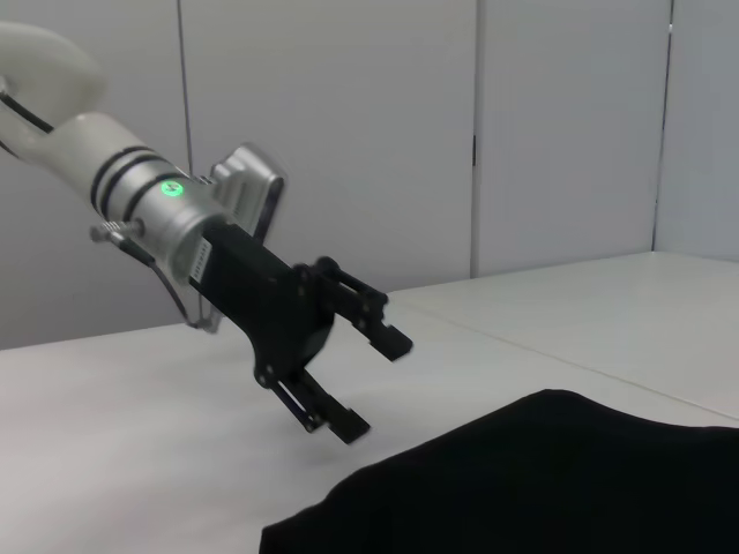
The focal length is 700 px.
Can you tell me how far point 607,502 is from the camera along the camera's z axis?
0.40 meters

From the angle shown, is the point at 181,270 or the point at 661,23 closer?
the point at 181,270

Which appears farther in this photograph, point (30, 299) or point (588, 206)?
point (588, 206)

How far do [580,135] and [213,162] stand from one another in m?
0.58

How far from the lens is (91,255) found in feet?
2.84

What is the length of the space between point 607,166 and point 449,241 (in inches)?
12.63

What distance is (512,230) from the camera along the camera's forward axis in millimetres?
1095

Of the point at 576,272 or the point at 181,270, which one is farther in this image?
the point at 576,272

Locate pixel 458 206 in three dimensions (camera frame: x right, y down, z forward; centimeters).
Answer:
(12.3, -10.9, 104.3)

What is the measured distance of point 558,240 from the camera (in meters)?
1.14

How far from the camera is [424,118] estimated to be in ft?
3.25

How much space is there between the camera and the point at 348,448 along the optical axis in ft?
1.60

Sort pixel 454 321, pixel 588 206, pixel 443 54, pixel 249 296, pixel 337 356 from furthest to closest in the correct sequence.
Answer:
pixel 588 206
pixel 443 54
pixel 454 321
pixel 337 356
pixel 249 296

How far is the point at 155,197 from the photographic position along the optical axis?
449 millimetres

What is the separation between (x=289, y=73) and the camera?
2.962 ft

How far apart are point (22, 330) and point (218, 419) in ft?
1.43

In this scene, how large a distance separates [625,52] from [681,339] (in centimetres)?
58.7

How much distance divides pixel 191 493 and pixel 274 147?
1.878ft

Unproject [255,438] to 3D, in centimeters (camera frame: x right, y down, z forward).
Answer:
(-8.7, 11.5, 50.8)

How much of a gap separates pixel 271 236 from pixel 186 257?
49.4 centimetres

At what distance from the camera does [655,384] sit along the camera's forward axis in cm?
60.5

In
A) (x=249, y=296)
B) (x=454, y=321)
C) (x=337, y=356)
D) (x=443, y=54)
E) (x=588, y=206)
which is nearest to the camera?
(x=249, y=296)

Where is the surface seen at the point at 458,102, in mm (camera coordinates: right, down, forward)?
(118, -255, 1008)
